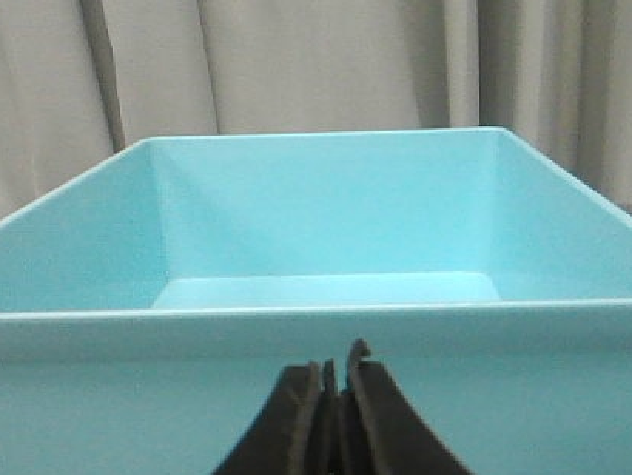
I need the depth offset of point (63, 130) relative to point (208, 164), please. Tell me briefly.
Measured from the camera, point (63, 130) sits behind point (208, 164) by 16.3 centimetres.
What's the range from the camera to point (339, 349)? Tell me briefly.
Point (339, 349) has a depth from the camera of 20.2 centimetres.
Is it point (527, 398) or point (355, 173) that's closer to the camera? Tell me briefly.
Of point (527, 398) and point (355, 173), nearest the camera position is point (527, 398).
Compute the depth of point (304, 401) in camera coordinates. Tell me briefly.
Seen from the camera, point (304, 401) lies at a depth of 10.5 centimetres.
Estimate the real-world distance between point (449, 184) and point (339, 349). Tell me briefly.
The Euclidean distance from point (449, 184) to point (339, 349) measures 31.6 centimetres.
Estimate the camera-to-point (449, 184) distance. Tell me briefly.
Along the camera's viewing axis, point (449, 184) is 50.0 centimetres out.
